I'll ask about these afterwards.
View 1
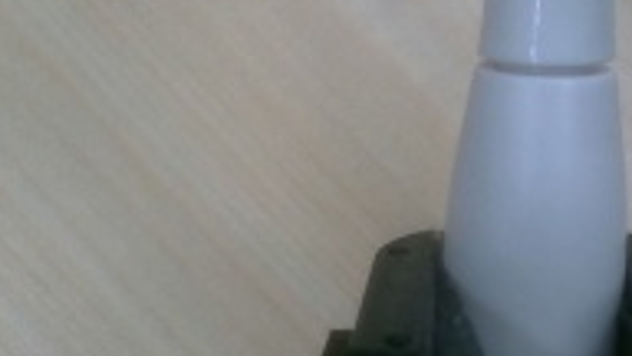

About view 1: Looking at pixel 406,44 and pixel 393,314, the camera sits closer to pixel 393,314.
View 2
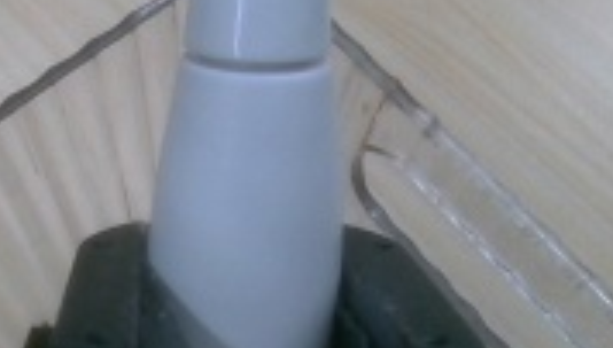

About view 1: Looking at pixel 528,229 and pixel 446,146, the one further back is pixel 446,146.
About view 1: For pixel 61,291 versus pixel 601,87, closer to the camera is pixel 601,87.
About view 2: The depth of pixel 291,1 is 8 centimetres.
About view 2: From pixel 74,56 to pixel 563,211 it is 15 centimetres.
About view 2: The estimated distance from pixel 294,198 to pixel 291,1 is 2 centimetres.
